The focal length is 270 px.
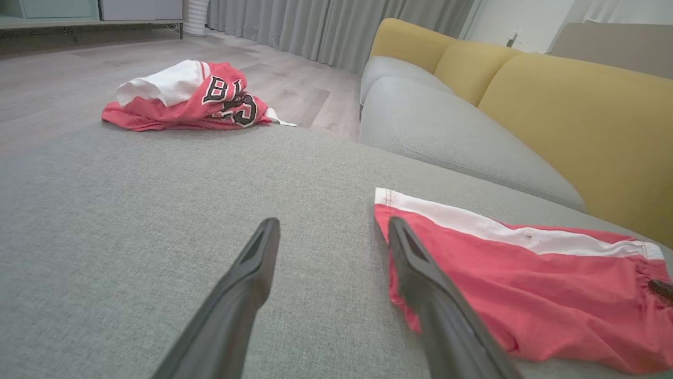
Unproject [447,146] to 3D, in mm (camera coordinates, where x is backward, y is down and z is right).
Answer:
(-680, -105, 275)

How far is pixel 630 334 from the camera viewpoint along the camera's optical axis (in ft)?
0.67

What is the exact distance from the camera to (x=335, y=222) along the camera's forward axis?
0.846 ft

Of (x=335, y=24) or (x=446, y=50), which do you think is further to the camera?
(x=335, y=24)

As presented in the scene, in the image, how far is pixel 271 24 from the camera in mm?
3455

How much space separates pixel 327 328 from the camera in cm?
17.5

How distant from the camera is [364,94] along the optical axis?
1849 millimetres

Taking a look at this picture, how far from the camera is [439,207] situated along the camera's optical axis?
293 millimetres

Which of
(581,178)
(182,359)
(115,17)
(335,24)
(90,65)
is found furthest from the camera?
(335,24)

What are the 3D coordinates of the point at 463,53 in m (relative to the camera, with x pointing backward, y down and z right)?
(-2.066, -1.010, 0.946)

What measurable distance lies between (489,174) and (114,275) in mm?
706

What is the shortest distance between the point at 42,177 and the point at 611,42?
189.2 centimetres

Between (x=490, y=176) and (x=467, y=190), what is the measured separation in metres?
0.31

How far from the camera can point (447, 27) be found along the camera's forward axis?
330.9cm

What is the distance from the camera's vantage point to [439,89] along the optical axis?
1.57 meters

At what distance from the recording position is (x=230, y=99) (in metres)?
0.36

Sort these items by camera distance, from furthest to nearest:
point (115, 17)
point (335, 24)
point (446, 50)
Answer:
point (335, 24), point (446, 50), point (115, 17)

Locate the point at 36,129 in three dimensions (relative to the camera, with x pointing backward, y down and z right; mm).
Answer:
(-872, -205, -1021)

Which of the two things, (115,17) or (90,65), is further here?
(115,17)

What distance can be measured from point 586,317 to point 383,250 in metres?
0.17

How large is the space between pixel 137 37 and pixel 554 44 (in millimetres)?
3006

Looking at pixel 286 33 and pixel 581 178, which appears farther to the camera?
pixel 286 33

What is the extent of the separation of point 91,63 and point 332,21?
104.84 inches
